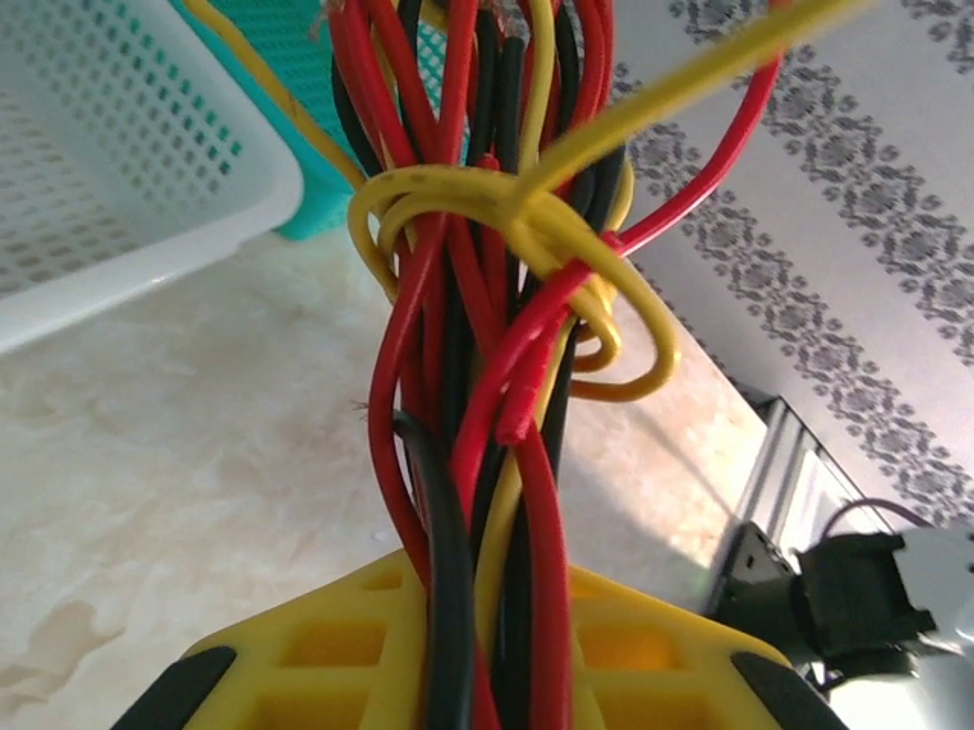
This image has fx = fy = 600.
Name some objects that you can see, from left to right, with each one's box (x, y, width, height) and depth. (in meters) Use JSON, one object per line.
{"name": "white plastic basket", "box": [0, 0, 301, 351], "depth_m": 0.341}
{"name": "teal plastic basket", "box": [170, 0, 276, 240], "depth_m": 0.503}

